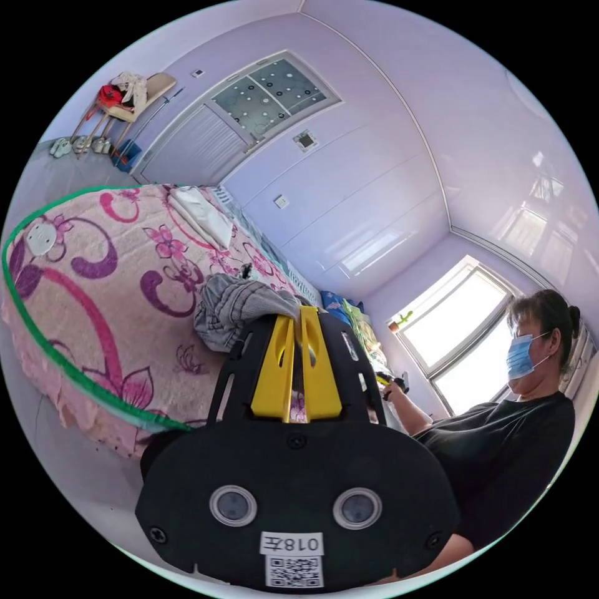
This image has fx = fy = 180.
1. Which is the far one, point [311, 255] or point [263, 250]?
point [311, 255]
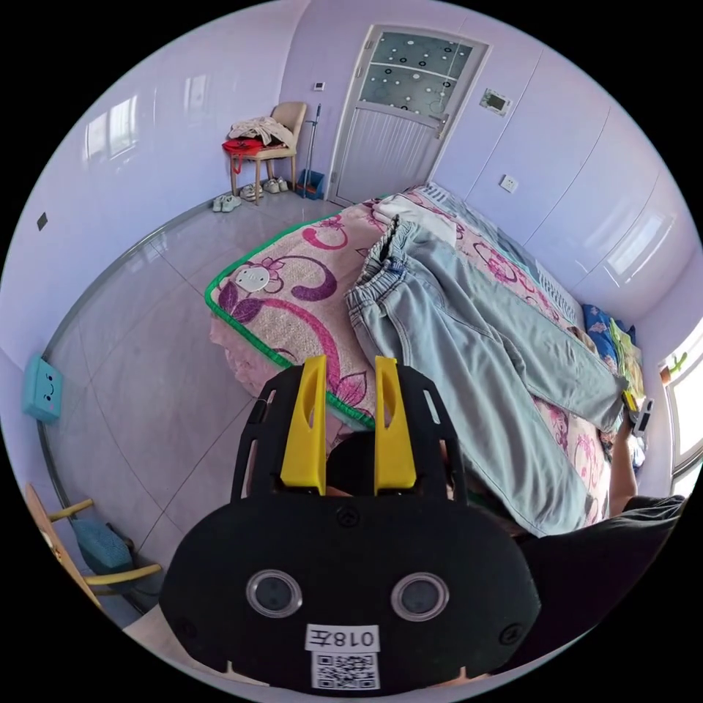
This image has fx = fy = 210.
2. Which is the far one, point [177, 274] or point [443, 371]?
point [177, 274]
